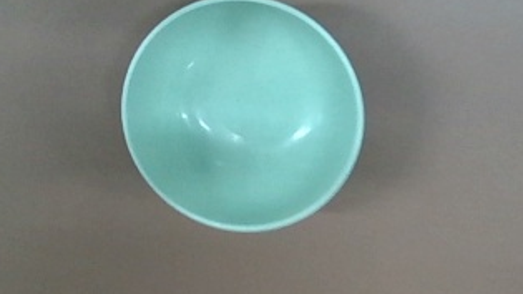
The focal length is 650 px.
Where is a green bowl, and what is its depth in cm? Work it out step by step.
Position in the image: (241, 97)
Edges: (122, 113), (362, 113)
Size in the image = 362 − 122 = 240 px
Real size ≈ 13.9 cm
Distance from the camera = focal length × real size ÷ size in the image = 650 × 13.9 ÷ 240 = 37.6 cm
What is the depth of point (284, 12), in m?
0.363
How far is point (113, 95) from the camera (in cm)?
41.9
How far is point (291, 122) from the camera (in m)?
0.408
